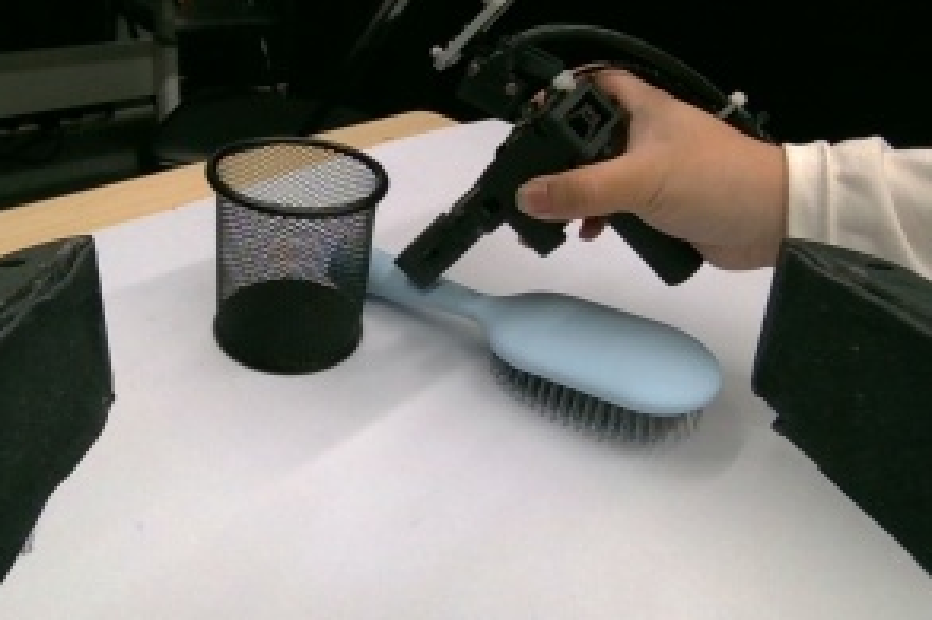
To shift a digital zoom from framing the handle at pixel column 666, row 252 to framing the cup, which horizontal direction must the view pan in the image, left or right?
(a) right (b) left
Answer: (b) left
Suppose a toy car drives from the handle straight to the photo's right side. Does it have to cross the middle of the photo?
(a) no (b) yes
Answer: (a) no
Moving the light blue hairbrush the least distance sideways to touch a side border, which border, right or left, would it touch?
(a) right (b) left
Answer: (a) right
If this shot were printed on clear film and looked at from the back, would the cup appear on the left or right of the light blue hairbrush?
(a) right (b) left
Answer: (a) right
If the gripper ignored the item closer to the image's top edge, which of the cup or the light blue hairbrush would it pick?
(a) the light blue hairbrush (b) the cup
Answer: (a) the light blue hairbrush
